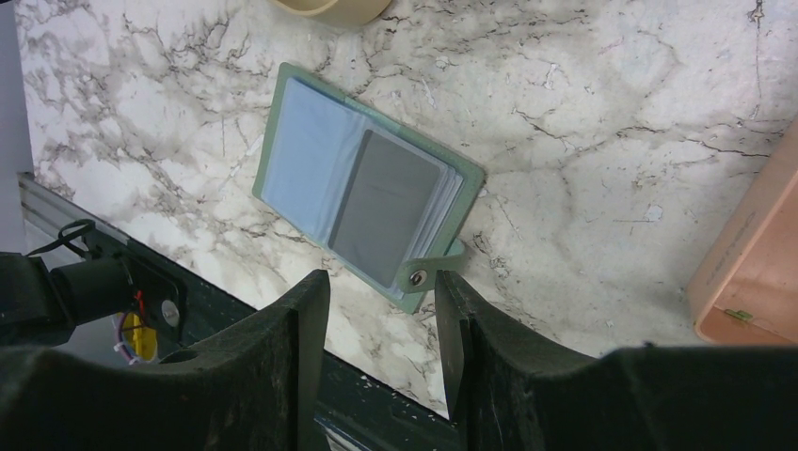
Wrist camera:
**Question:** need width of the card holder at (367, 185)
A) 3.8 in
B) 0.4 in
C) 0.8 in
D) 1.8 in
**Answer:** A

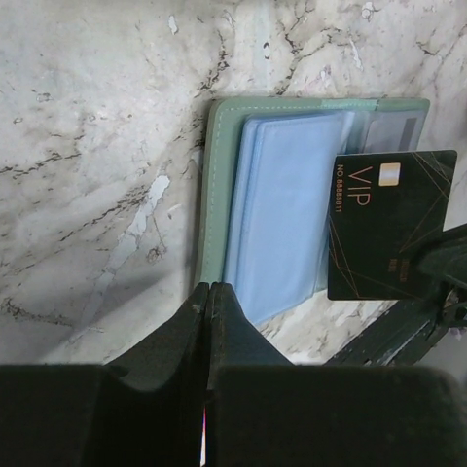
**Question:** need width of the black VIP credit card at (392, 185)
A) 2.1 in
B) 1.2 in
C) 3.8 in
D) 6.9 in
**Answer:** A

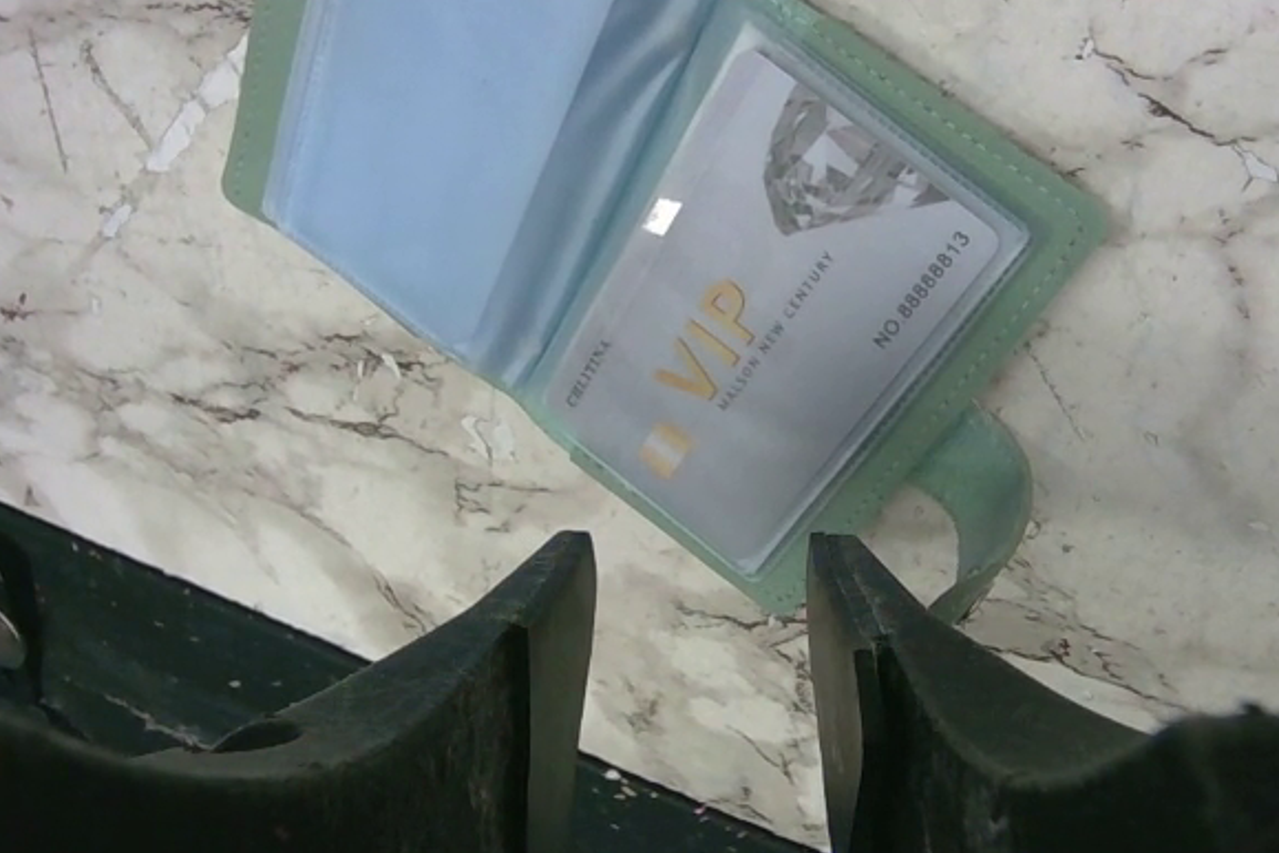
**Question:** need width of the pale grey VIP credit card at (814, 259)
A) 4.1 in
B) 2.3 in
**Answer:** B

